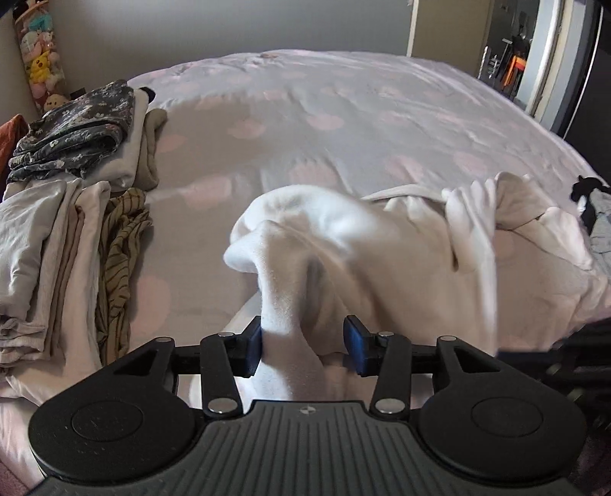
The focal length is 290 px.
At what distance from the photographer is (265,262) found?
130mm

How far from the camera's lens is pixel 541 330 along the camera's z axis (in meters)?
0.249

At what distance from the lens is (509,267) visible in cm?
30.7

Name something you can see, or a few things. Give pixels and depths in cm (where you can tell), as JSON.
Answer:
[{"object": "cream-white garment", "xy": [344, 237]}, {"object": "striped olive garment", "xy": [122, 248], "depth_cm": 28.1}, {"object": "bed sheet", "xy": [344, 115], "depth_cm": 53.0}]

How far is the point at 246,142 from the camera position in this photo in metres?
0.456

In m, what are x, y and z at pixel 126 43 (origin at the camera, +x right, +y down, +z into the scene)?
(-1.151, -1.351, 1.154)

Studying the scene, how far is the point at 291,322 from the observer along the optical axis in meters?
0.120

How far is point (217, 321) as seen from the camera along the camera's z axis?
0.865 ft

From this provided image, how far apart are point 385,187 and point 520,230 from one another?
22.6cm

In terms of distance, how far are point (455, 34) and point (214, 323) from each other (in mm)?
2313

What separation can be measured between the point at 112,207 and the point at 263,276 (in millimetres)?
299

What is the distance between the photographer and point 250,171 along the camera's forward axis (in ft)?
1.324

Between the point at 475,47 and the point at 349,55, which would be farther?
the point at 475,47

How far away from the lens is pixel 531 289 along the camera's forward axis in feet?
0.942

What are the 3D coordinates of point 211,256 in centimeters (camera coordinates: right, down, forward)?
(-10.8, 0.1, 31.0)

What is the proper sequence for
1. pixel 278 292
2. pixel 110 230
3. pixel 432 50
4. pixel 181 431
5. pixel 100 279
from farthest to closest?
pixel 432 50 → pixel 110 230 → pixel 100 279 → pixel 278 292 → pixel 181 431

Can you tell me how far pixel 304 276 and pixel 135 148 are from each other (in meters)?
0.385

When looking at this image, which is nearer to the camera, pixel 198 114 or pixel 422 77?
pixel 198 114
